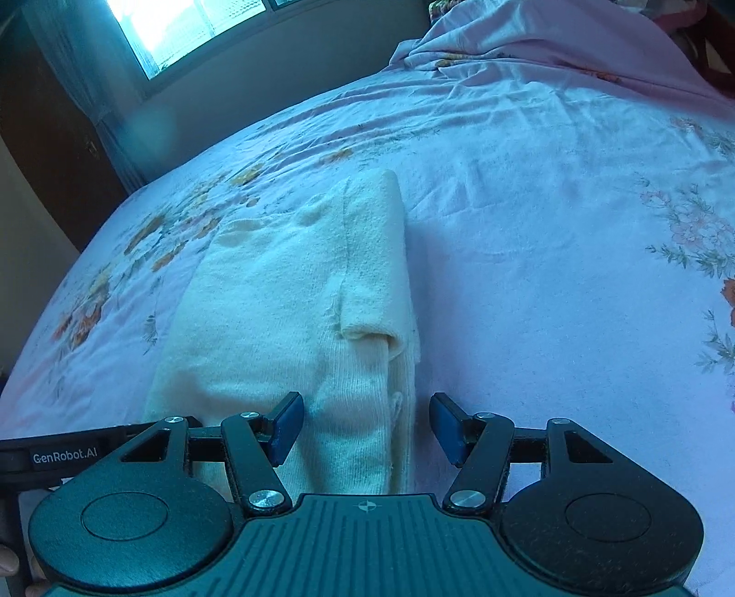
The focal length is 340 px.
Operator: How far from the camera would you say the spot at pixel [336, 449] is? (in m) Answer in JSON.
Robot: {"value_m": 0.150}
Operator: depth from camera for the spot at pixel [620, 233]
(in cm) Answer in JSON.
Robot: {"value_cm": 18.2}
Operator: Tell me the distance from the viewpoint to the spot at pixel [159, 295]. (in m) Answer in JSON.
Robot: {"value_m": 0.340}
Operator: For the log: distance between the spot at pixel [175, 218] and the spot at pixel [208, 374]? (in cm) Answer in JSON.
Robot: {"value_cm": 46.8}
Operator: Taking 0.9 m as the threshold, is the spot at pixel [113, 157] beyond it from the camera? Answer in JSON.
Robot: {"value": true}
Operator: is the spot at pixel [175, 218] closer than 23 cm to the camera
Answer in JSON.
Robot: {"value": false}
